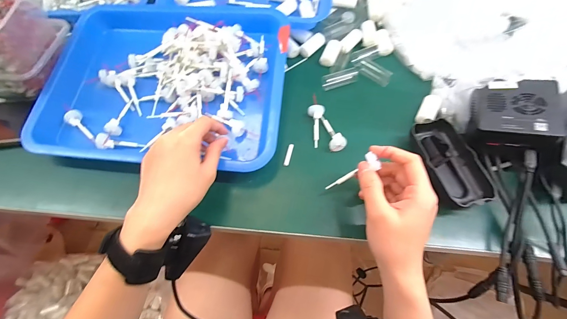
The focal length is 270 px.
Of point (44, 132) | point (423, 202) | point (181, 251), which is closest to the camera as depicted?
point (423, 202)

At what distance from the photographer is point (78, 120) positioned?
363 millimetres

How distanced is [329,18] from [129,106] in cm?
35.7

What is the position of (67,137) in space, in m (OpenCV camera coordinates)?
(-0.304, -0.030, 0.366)

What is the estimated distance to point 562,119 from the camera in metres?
0.294

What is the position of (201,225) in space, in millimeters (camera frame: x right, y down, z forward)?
(-92, 74, 296)

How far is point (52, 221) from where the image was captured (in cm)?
97.2

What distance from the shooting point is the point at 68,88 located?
0.379 metres

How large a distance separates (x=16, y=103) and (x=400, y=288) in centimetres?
58.4

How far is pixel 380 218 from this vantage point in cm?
25.4

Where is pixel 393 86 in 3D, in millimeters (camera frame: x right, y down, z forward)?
(160, -107, 404)

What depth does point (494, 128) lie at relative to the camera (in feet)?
1.006

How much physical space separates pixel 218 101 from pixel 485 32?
43.5cm

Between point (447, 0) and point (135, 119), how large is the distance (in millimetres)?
550

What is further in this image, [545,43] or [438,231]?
[545,43]

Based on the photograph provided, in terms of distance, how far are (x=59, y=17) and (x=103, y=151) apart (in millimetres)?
236

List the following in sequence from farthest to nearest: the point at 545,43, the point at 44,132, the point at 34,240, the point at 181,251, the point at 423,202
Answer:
the point at 34,240
the point at 545,43
the point at 44,132
the point at 181,251
the point at 423,202

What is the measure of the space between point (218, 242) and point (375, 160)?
0.300 metres

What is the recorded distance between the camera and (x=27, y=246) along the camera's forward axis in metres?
0.811

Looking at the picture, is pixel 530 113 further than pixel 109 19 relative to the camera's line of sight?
No

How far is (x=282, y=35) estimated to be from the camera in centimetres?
38.8

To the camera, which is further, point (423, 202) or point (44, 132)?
point (44, 132)

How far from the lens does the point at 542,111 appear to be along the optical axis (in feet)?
0.988
